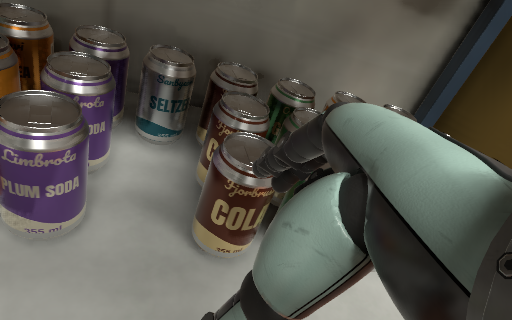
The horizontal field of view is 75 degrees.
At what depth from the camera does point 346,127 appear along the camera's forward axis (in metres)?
0.110

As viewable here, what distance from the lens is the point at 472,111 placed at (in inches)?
23.20

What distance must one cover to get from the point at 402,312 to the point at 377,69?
0.601m

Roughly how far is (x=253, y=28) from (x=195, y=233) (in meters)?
0.353

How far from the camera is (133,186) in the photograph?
1.266ft

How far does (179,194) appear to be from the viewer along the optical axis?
15.71 inches

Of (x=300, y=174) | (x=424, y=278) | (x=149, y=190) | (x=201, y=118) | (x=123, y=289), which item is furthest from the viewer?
(x=201, y=118)

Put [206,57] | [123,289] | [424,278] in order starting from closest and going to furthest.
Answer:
[424,278]
[123,289]
[206,57]

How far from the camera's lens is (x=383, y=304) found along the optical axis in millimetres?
363

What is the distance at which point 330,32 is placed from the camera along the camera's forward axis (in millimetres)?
555

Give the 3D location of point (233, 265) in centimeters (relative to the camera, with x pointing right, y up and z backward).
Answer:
(-2.3, -10.8, -34.2)

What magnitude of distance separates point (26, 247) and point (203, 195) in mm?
157

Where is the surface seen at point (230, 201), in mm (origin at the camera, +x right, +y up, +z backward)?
(-22, -36, -290)

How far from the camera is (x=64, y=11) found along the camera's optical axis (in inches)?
19.32

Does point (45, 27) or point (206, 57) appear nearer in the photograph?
point (45, 27)

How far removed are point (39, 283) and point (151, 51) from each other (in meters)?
0.275

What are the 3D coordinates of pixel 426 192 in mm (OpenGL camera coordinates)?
(35, -7, -69)

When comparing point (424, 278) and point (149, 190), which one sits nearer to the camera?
point (424, 278)

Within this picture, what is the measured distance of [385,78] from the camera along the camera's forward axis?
24.34 inches

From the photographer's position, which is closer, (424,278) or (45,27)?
(424,278)

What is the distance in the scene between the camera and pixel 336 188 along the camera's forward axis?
0.090m

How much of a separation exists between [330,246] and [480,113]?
0.617 m

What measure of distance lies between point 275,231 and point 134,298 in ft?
0.769
